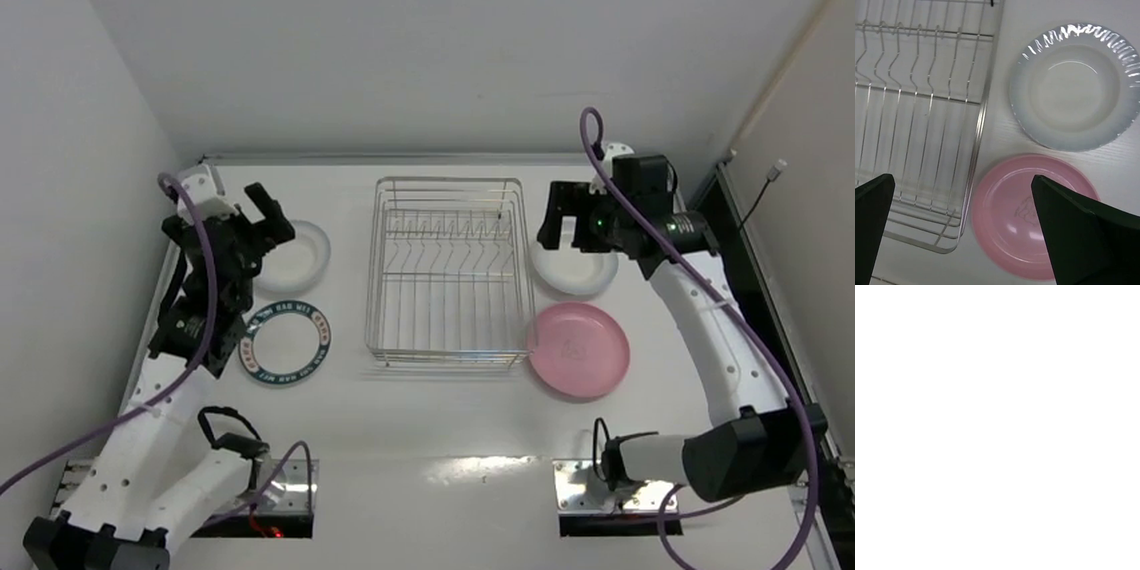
left or right of the gripper, the white plate near (1076,86)?
=> I'm going with right.
Along the gripper's pointing direction, would the white plate near (1076,86) lie beyond a 11 centimetres advance?
=> Yes
Measure the sideways offset of the pink plate near (1026,214) from the jaws. (in cm)
=> From here, 10.5 centimetres right.
Would the hand remain short of the pink plate near (1026,214) following a 3.7 centimetres forward move along its axis?
=> Yes
